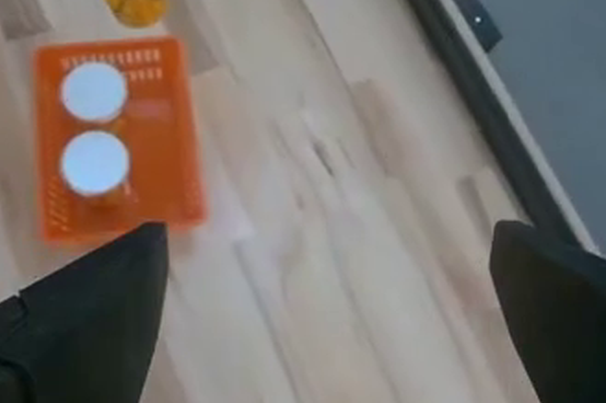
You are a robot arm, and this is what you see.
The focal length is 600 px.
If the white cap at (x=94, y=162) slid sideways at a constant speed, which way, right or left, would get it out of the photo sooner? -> left
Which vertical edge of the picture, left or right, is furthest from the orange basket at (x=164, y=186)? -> right
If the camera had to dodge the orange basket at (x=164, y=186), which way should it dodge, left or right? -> right
